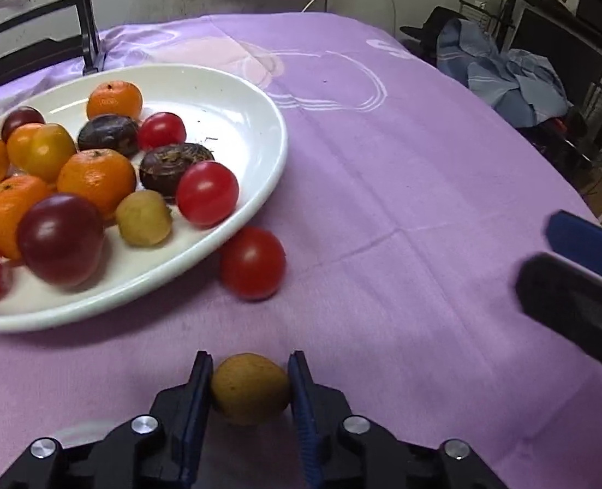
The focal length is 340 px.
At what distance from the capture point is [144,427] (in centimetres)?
6.7

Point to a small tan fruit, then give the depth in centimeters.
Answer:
[250,387], 9.8 centimeters

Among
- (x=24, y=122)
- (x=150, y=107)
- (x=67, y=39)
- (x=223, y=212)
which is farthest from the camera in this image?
(x=67, y=39)

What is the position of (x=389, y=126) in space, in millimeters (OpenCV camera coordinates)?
(77, -100, 266)

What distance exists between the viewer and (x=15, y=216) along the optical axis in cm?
11.5

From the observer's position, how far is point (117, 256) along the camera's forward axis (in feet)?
0.475

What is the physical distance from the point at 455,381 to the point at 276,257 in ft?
0.338

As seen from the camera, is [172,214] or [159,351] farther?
[172,214]

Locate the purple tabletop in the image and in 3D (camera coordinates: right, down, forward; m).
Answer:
(417, 182), at (0.083, -0.045, 0.225)

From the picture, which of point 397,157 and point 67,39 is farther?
point 67,39

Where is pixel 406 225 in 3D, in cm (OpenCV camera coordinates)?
(6.4, -1.2, 19.8)

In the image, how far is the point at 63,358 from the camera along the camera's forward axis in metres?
0.113

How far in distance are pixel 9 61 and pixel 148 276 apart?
40.2 centimetres

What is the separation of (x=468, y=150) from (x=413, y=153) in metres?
0.068

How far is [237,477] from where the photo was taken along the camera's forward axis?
0.329ft

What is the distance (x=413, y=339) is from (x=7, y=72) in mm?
489

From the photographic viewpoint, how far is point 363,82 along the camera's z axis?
12.48 inches

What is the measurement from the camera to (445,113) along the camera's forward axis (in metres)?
0.308

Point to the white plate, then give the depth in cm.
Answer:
(243, 105), 22.4 cm

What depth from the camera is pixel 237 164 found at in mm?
197
